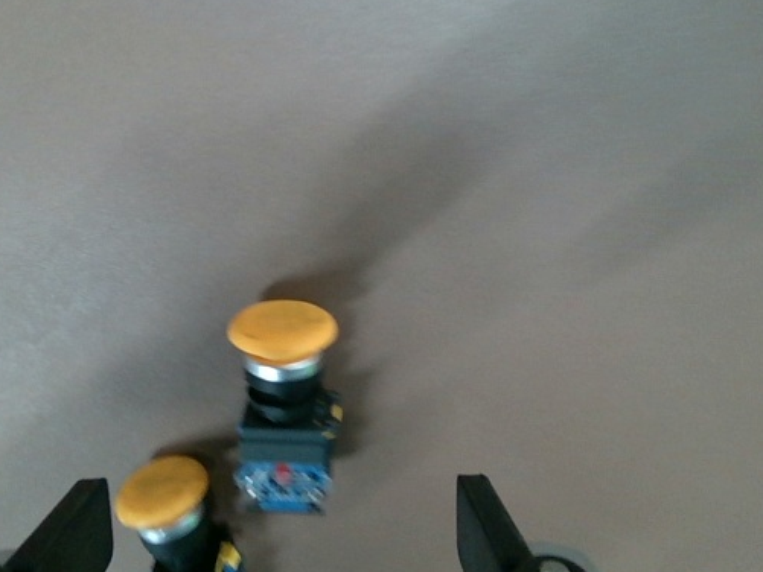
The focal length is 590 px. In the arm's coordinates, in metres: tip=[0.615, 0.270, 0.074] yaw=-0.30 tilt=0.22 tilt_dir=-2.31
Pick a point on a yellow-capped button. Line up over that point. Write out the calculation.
Yellow-capped button: pixel (280, 332)
Where the gripper would land: (305, 389)
Gap right in the picture ≈ -0.008 m
Gap up in the picture ≈ 0.023 m
Picture right, in the arm's axes = (cos(yaw), sin(yaw)) = (cos(-0.30), sin(-0.30)) = (0.955, -0.296)
Picture up, in the arm's axes = (-sin(yaw), cos(yaw)) = (0.296, 0.955)
Move = gap right × picture right + gap up × picture up = -0.008 × (0.955, -0.296) + 0.023 × (0.296, 0.955) = (-0.001, 0.024) m
Goal = tip + move = (0.615, 0.270) + (-0.001, 0.024) = (0.614, 0.294) m
Length of the move = √((-0.001)² + 0.024²) = 0.024 m
Already lined up (within 0.02 m)? 0.024 ≥ 0.02, so no
